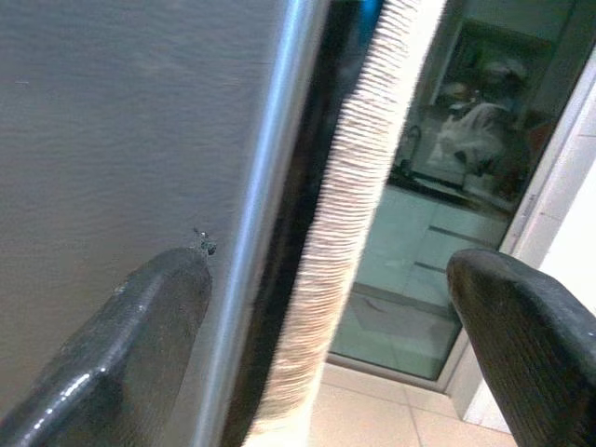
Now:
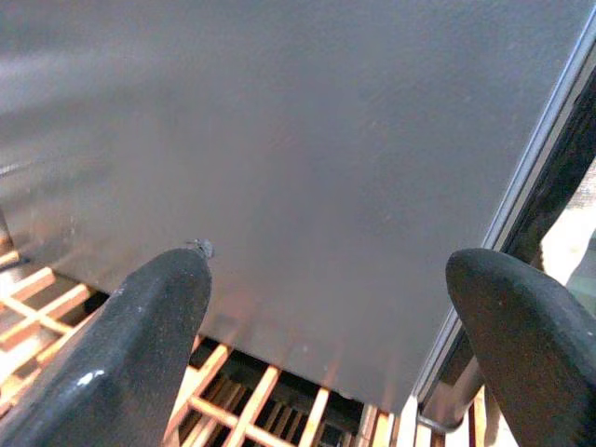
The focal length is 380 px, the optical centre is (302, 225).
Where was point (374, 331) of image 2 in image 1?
out of view
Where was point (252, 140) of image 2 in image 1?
out of view
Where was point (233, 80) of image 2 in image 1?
out of view
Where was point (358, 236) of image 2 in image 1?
out of view
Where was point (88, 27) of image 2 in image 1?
out of view
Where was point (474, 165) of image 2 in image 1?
hidden
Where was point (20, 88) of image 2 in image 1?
out of view
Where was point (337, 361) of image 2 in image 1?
out of view
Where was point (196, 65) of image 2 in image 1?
out of view
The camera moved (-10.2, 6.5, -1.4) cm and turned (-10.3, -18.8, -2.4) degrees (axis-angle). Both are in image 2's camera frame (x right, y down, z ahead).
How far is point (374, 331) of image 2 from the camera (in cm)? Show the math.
In image 1: out of view, so can't triangulate
Estimated depth ≈ 24.8 cm
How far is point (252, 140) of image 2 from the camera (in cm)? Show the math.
In image 1: out of view, so can't triangulate
Estimated depth ≈ 21.5 cm
